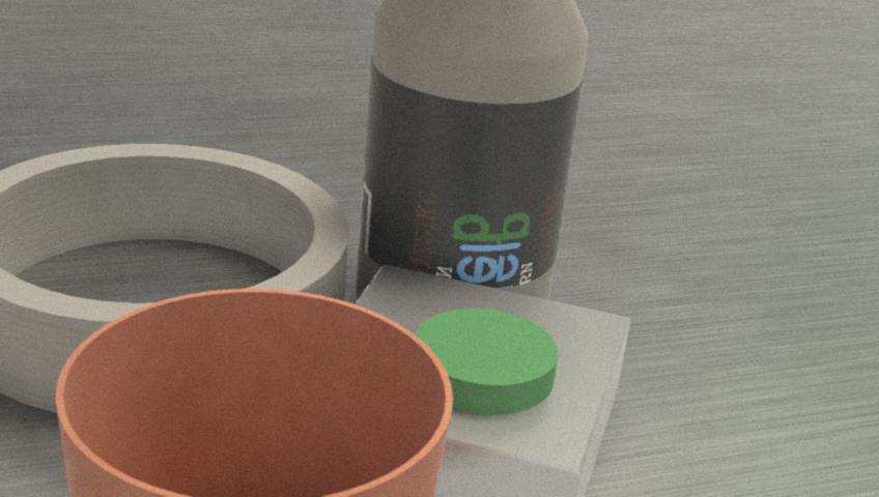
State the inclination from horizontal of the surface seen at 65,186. 90 degrees
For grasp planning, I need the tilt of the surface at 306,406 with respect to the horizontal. 86 degrees
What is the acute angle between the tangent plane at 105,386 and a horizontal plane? 86 degrees
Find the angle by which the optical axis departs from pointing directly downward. 63 degrees
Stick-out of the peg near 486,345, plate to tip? 0.3 inches
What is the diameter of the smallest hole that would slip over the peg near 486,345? 1.2 inches
